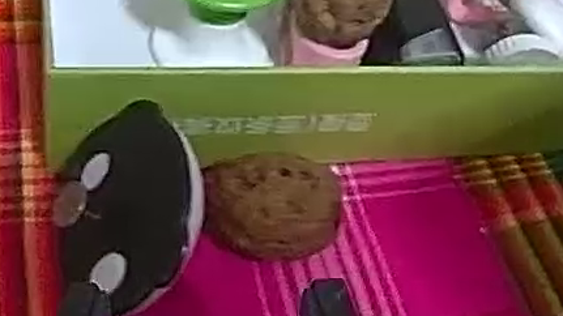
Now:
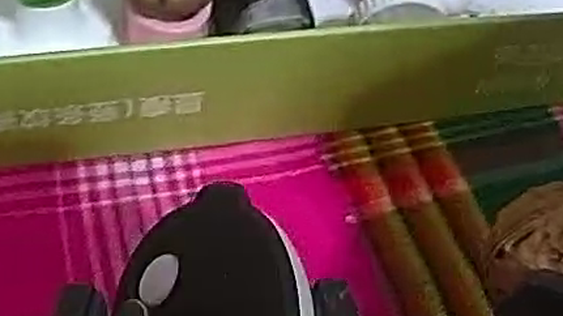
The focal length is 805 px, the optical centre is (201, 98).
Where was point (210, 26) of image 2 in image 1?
[366, 56]
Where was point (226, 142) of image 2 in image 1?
[376, 159]
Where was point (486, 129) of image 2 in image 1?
out of view
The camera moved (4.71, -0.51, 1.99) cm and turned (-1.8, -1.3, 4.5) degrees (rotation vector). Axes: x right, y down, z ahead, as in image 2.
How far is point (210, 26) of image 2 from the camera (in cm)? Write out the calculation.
Match in image 1: (366, 56)
Lens distortion: small
Without the rotation = (366, 56) rotated by (1.8, 1.3, -4.5) degrees = (381, 17)
Shift in x = 381 - 210 = 171 px
Pixels from centre = 381 - 201 = 180 px
Depth = (focal length * move right - pixels from centre * move ahead) / shift = (805 * 4.71 - 180 * 1.99) / 171 = (3791.55 - 358.2) / 171 = 3433.35 / 171 = 20.1 cm
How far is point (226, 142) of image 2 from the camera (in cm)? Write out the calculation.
Match in image 1: (376, 159)
Lens distortion: small
Without the rotation = (376, 159) rotated by (1.8, 1.3, -4.5) degrees = (398, 119)
Shift in x = 398 - 226 = 172 px
Pixels from centre = 398 - 201 = 197 px
Depth = (focal length * move right - pixels from centre * move ahead) / shift = (805 * 4.71 - 197 * 1.99) / 172 = (3791.55 - 392.03) / 172 = 3399.52 / 172 = 19.8 cm
